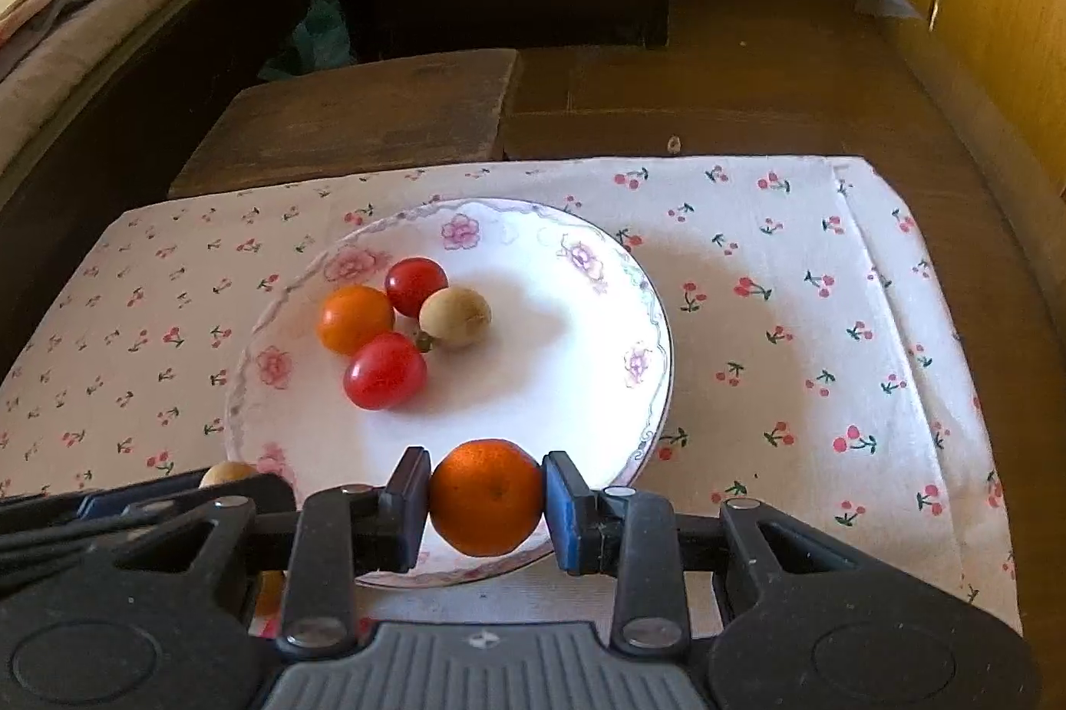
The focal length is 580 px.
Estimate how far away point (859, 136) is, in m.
0.664
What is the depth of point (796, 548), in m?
0.074
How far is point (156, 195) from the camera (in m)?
0.525
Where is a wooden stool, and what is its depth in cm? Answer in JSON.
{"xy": [432, 106], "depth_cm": 40.0}
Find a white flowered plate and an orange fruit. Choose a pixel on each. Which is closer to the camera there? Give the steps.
White flowered plate: at (573, 370), depth ≈ 23.9 cm
Orange fruit: at (487, 494), depth ≈ 12.6 cm
Comparison: 12.6 < 23.9
Closer to the camera: orange fruit
